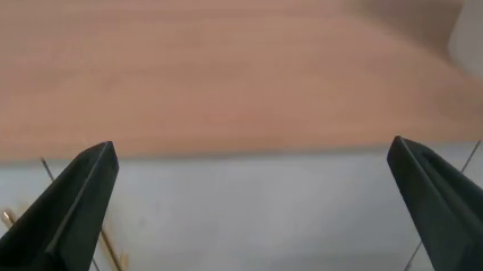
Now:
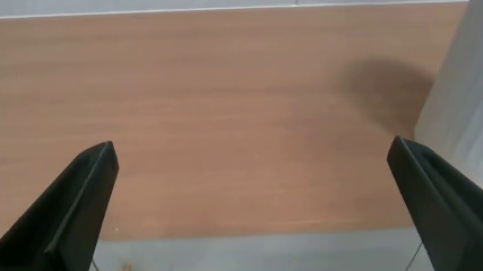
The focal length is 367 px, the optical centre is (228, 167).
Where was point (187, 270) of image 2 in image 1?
[175, 206]
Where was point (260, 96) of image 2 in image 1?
[264, 18]
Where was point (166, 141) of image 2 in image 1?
[152, 57]
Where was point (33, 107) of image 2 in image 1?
out of view
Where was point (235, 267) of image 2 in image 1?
[235, 202]
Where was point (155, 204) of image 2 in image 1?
[133, 114]
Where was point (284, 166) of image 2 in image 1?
[294, 77]
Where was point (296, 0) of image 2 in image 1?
out of view
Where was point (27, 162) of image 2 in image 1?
out of view
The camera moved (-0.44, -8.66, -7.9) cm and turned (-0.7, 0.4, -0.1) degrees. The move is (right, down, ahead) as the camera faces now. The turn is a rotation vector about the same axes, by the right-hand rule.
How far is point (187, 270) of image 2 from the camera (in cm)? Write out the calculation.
Same point in image 1: (175, 206)
Lens distortion: small
Corrected for the turn = (175, 206) rotated by (0.7, -0.4, 0.1) degrees = (172, 201)
Disparity in y = 201 - 270 = -69 px
Pixels from centre = 201 - 167 = 34 px
Depth = (focal length × move down - pixels from centre × move ahead) / disparity = (367 × (-8.66) - 34 × (-7.9)) / (-69) = (-3178.22 - (-268.6)) / (-69) = -2909.62 / (-69) = 42.2 cm
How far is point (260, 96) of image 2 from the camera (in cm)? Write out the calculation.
Same point in image 1: (264, 18)
Lens distortion: small
Corrected for the turn = (264, 18) rotated by (0.7, -0.4, 0.1) degrees = (262, 13)
Disparity in y = 13 - 96 = -83 px
Pixels from centre = 13 - 167 = -154 px
Depth = (focal length × move down - pixels from centre × move ahead) / disparity = (367 × (-8.66) - (-154) × (-7.9)) / (-83) = (-3178.22 - 1216.6) / (-83) = -4394.82 / (-83) = 52.9 cm
